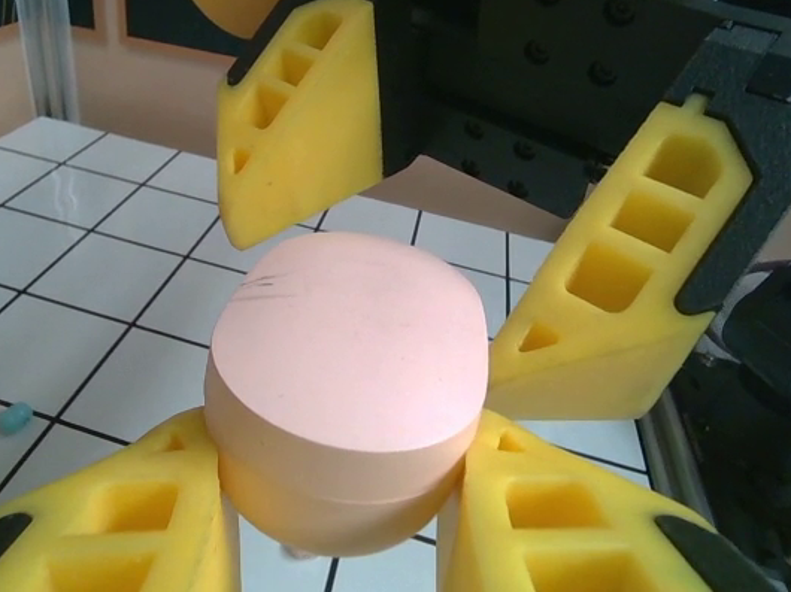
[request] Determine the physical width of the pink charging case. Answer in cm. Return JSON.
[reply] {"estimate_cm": 3.4}
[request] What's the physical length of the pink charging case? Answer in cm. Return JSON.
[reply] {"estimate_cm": 4.9}
